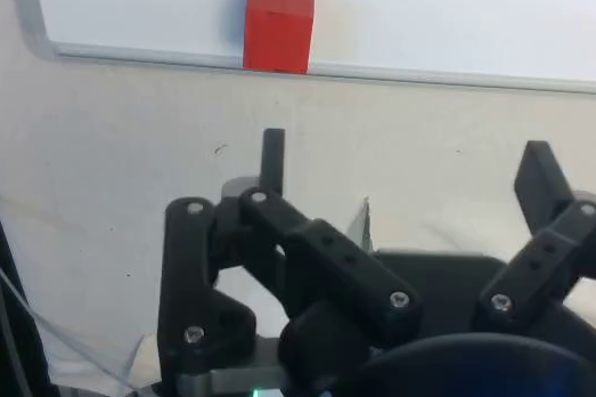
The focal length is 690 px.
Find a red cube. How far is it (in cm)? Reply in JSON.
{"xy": [280, 22], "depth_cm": 49.3}
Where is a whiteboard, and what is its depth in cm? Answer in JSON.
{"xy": [465, 3], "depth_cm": 54.5}
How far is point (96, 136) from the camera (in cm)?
63.5
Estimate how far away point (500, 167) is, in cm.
66.9
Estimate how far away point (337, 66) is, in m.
0.583
